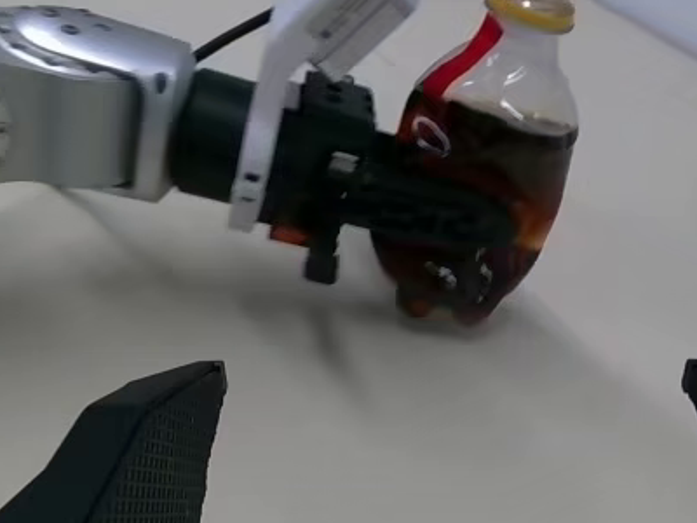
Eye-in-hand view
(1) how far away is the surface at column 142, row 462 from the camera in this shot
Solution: 7.1 cm
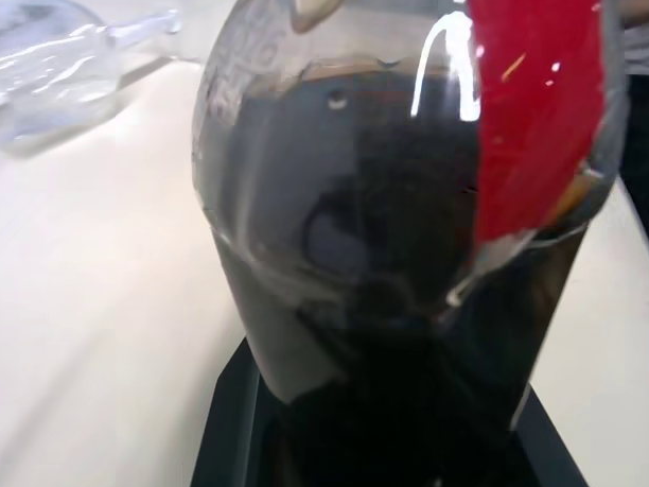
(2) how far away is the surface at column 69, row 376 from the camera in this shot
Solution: 14.3 cm
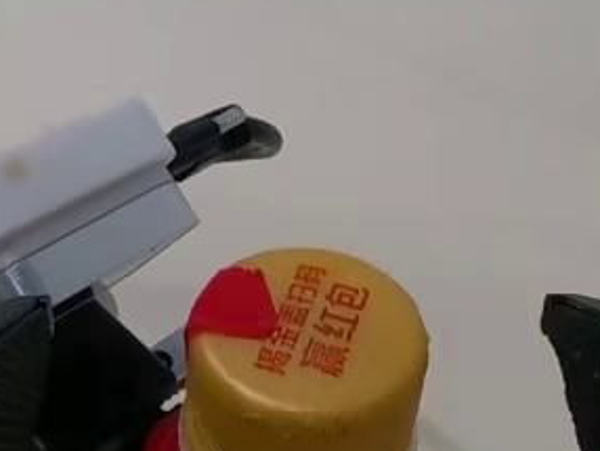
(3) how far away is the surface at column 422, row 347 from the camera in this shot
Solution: 9.5 cm
